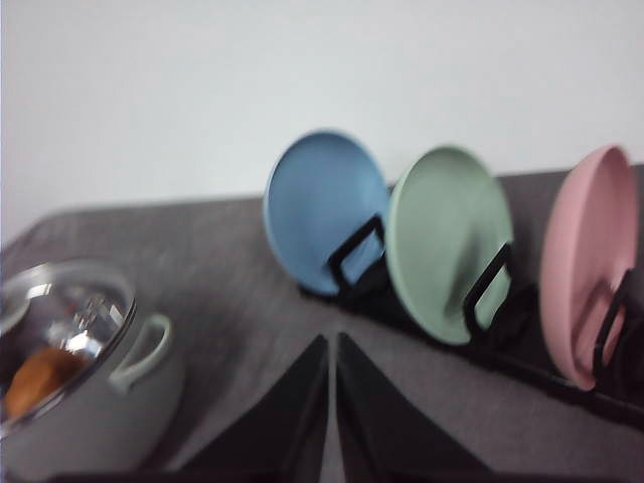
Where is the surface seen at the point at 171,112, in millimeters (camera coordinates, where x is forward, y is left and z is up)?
(839, 292, 235)

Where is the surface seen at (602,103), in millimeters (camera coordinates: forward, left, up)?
(642, -381, 193)

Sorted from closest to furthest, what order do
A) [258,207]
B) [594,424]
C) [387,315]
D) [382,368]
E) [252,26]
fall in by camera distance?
[594,424], [382,368], [387,315], [252,26], [258,207]

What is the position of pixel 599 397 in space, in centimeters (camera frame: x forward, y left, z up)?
(37.8, -22.2, -13.0)

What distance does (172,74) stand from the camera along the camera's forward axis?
795 mm

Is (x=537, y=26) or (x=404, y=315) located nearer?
(x=404, y=315)

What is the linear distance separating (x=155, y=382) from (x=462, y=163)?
37.1 cm

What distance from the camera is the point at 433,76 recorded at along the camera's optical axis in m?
0.680

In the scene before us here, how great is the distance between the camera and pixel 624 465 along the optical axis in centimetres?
35.0

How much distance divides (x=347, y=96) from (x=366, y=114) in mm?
42

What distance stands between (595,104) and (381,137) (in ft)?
1.017

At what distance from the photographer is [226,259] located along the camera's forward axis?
2.354 ft

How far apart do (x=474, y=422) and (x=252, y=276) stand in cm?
37.1

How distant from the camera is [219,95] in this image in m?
0.792

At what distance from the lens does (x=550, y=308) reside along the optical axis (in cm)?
31.6

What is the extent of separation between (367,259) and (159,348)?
287mm

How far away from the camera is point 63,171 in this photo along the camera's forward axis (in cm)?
99.0

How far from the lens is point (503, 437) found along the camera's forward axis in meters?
0.390

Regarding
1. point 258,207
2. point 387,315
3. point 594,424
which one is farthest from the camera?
point 258,207

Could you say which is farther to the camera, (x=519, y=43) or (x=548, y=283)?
(x=519, y=43)

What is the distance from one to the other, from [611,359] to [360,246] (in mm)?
295

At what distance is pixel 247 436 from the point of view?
0.250 ft
